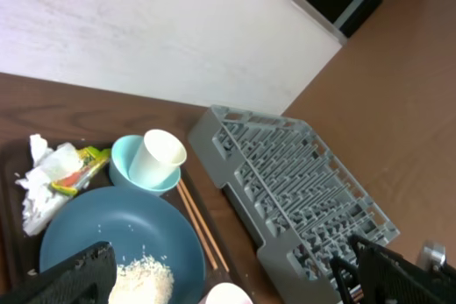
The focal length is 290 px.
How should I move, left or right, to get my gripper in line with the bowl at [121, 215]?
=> Left.
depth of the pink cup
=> 357 millimeters.
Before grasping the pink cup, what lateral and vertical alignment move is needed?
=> Left 13 millimeters and down 247 millimeters.
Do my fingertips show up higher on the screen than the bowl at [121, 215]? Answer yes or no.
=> No.
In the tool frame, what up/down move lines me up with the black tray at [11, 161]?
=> Down 99 millimeters.
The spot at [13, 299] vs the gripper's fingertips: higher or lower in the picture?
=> Lower.
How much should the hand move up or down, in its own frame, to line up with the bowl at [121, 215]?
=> Down 185 millimeters.
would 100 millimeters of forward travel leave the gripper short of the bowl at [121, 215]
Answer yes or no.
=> Yes.
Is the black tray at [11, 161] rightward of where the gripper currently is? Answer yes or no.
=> No.
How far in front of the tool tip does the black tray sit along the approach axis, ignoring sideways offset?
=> 268 millimeters.
